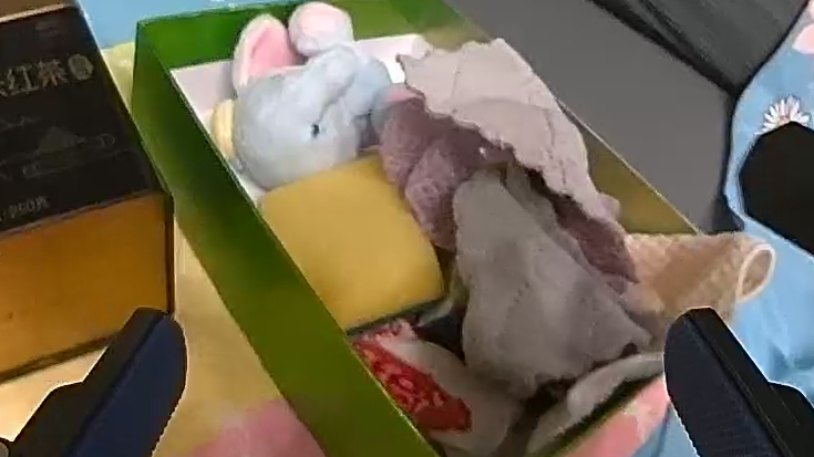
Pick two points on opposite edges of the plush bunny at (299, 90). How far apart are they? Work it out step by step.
True size ~ 7.9 cm
Edges: (231, 115), (381, 60)
Apparent size = sqrt((381 - 231)**2 + (115 - 60)**2) = 160 px
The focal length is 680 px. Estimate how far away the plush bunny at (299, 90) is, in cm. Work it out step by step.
Distance from the camera = focal length * true size / apparent size = 680 * 7.9 / 160 = 33.6 cm
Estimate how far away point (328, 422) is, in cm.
23.7
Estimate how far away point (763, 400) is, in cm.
7.9
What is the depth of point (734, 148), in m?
0.563
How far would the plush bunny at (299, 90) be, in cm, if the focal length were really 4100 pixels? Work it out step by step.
Distance from the camera = focal length * true size / apparent size = 4100 * 7.9 / 160 = 202.4 cm
